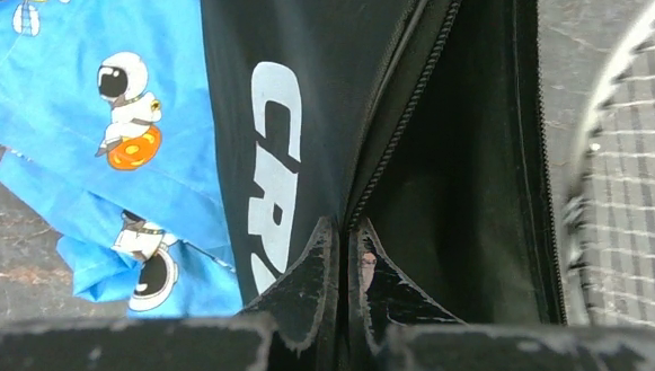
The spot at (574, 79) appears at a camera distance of 35.3 cm.
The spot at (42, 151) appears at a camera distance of 31.7 cm.
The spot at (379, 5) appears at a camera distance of 12.6 cm.
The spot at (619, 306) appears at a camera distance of 33.9 cm.
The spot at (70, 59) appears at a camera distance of 32.9 cm.
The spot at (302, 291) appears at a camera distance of 9.0 cm.
